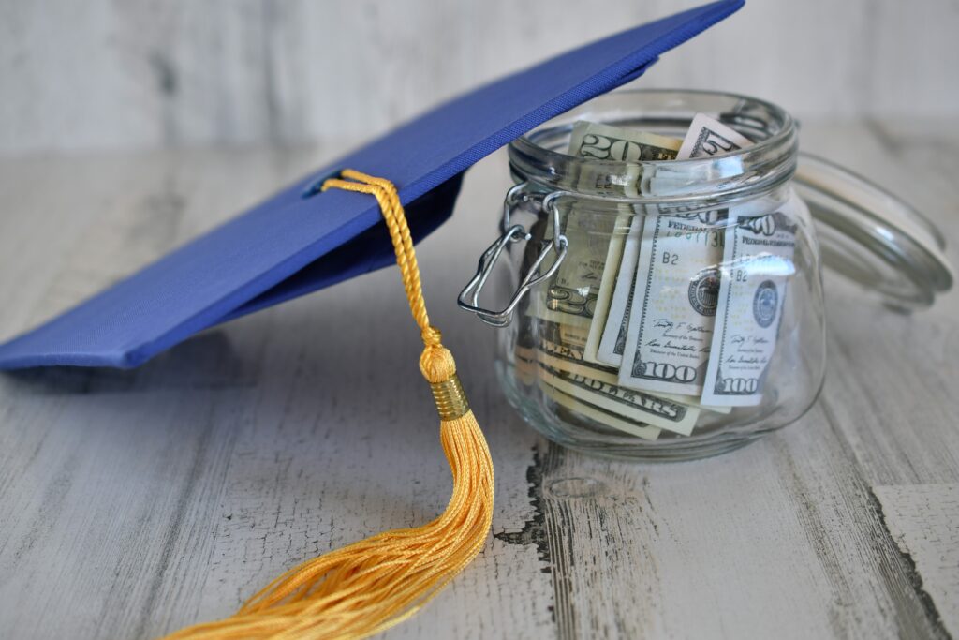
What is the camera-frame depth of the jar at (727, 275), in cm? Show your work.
Opposite edges: (462, 287), (951, 287)
Physical size across the line of sight ≈ 16.5 cm
Apparent size = 951 − 462 = 489 px
Focal length ≈ 1600 px
Depth = focal length × physical size ÷ apparent size = 1600 × 16.5 ÷ 489 = 54.0 cm
